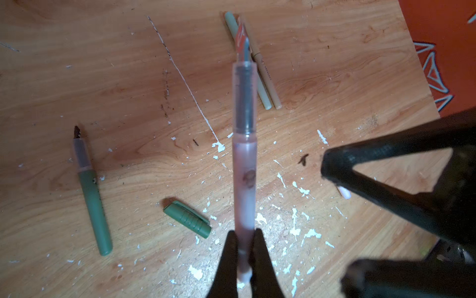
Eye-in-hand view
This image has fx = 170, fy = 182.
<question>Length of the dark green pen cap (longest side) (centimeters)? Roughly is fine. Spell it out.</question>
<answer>six centimetres</answer>
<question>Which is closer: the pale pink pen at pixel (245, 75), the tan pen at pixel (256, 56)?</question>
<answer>the pale pink pen</answer>
